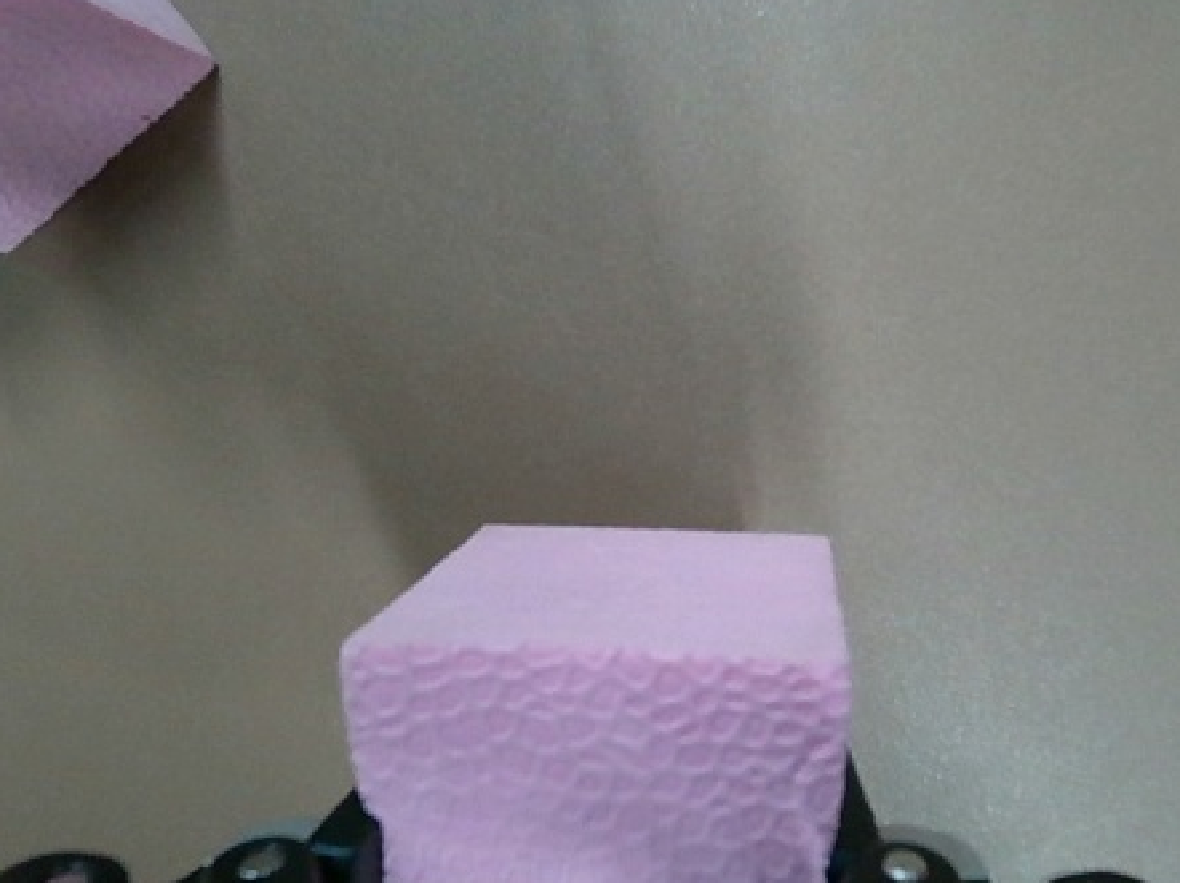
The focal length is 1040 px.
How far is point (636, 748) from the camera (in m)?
0.115
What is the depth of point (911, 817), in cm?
21.8
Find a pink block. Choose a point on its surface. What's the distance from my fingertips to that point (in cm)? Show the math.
Where the fingertips would meet: at (624, 805), depth ≈ 16.4 cm
Pink block: at (602, 710), depth ≈ 11.5 cm
Ahead = object depth − fingertip depth = 11.5 − 16.4 = -4.9 cm
Right of the fingertips ≈ 0.1 cm
Down from the fingertips ≈ -2.9 cm
Distance = √(ahead² + right² + down²) = √((-4.9)² + 0.1² + (-2.9)²) = 5.7 cm
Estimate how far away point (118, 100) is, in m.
0.191
